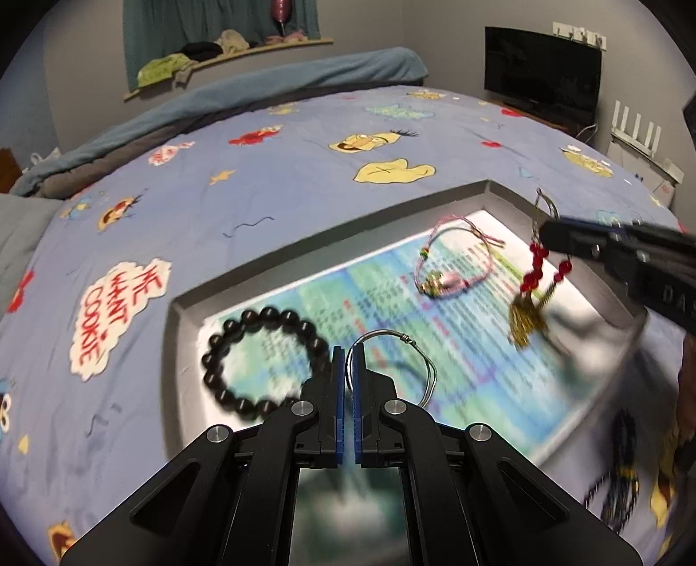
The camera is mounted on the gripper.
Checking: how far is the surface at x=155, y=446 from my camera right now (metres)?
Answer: 0.123 metres
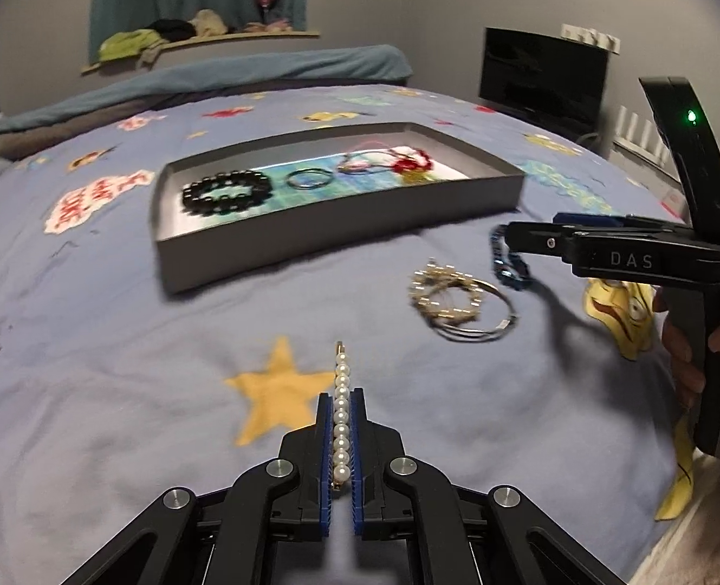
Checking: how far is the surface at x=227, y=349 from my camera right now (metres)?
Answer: 0.144 metres
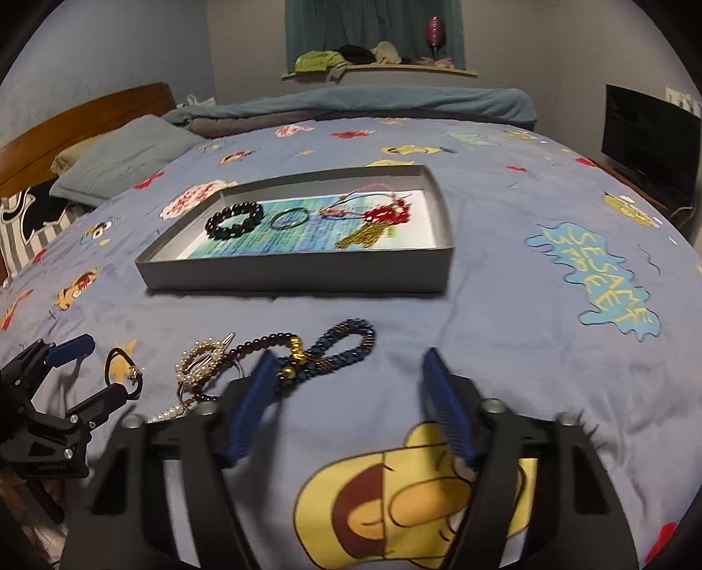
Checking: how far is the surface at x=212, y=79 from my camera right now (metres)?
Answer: 1.656 metres
